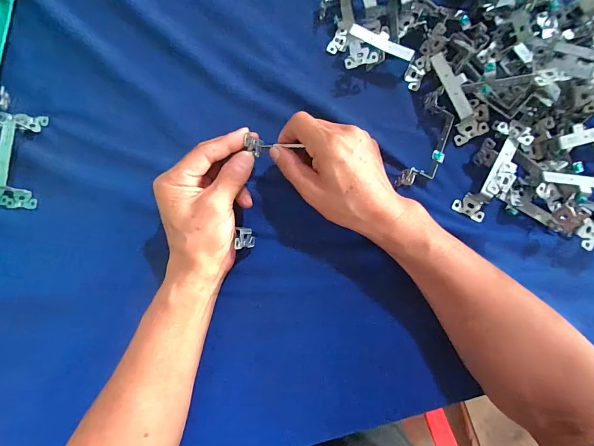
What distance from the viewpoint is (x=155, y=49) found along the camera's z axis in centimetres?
40.2

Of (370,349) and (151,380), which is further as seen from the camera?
(370,349)

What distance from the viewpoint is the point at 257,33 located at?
39.0 cm

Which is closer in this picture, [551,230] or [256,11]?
[551,230]

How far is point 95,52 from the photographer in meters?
0.405

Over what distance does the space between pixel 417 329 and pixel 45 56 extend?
1.657 ft

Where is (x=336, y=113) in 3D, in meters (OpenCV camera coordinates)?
(0.043, -0.117, 0.356)

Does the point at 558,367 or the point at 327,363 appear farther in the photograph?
the point at 327,363

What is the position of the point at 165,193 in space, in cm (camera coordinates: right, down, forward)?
(-11.0, -2.5, 29.6)

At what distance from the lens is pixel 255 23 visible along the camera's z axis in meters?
0.392

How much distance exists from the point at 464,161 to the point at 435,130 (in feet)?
0.151

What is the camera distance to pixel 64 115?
0.400 m

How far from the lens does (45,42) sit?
40.9 cm

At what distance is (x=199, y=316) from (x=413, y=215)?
21.5cm

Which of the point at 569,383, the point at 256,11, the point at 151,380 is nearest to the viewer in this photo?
the point at 569,383

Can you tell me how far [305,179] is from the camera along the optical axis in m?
0.301

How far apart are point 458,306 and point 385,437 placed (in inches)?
9.02

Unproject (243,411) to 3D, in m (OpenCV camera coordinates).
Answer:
(-0.053, 0.191, 0.348)

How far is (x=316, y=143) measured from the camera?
0.924ft

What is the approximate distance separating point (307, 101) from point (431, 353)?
0.286m

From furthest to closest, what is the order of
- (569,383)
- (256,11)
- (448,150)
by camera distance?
1. (256,11)
2. (448,150)
3. (569,383)

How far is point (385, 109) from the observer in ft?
1.171

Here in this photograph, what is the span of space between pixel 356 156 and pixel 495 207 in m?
0.162
